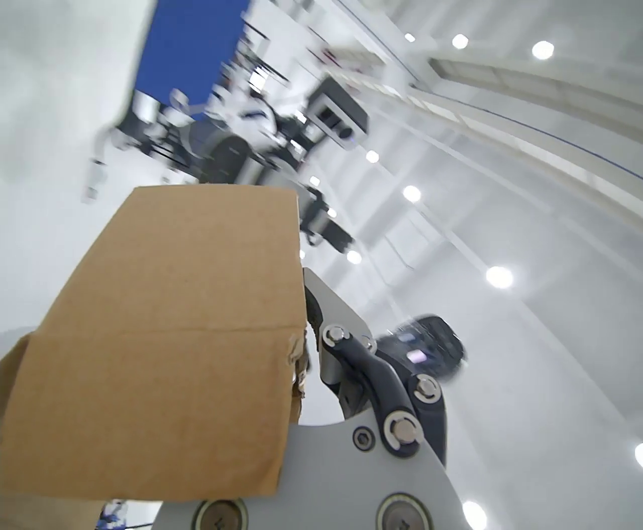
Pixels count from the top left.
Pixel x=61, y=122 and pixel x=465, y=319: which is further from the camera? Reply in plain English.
Pixel x=465, y=319 is deeper.
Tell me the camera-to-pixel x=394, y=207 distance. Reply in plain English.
6.51 m or so.
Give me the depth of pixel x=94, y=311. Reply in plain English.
Its depth is about 0.06 m.
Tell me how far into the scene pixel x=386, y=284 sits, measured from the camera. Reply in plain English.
Close to 5.91 m.
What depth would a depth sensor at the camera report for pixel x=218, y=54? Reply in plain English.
Estimated at 1.09 m.
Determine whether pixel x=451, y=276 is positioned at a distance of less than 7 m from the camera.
Yes
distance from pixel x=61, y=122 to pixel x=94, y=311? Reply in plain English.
I get 0.46 m.
